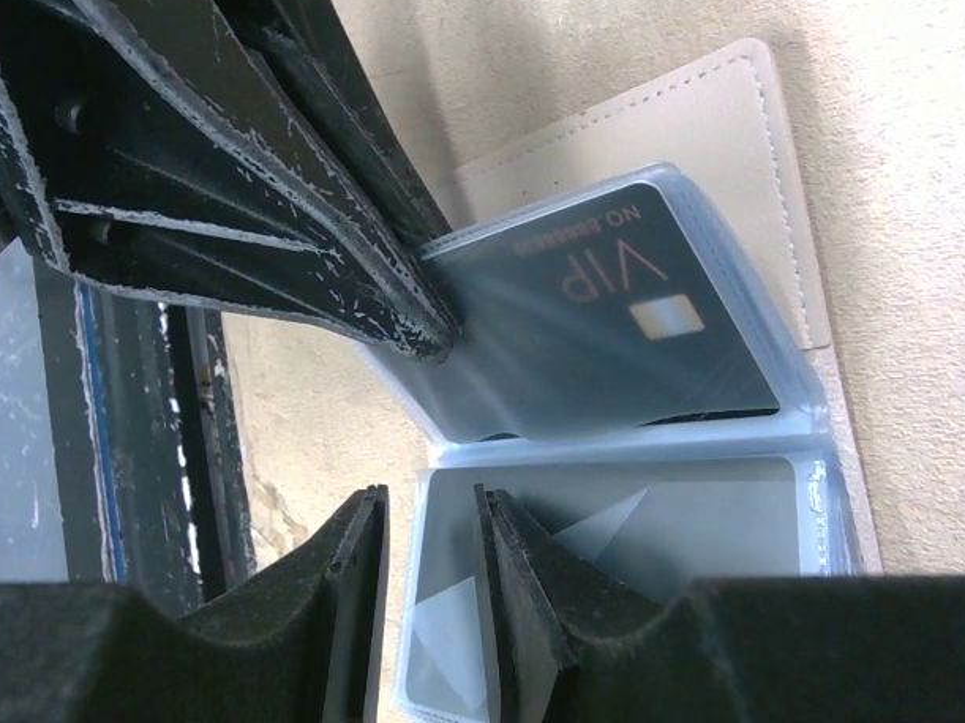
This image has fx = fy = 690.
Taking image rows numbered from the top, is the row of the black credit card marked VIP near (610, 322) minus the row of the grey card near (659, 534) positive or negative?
Negative.

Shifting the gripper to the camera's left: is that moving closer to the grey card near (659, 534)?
No.

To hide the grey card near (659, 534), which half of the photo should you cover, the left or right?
Right.

